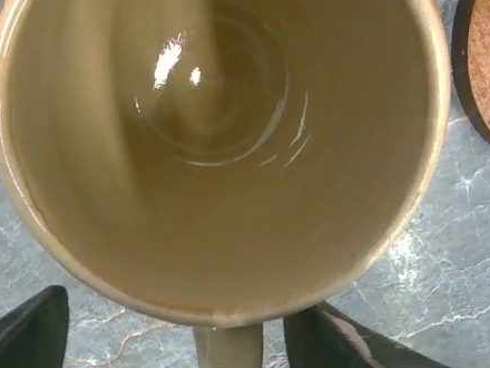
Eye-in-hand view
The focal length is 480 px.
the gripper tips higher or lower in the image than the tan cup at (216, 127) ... Lower.
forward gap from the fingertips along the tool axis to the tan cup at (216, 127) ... 6 cm.
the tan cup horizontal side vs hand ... Right.
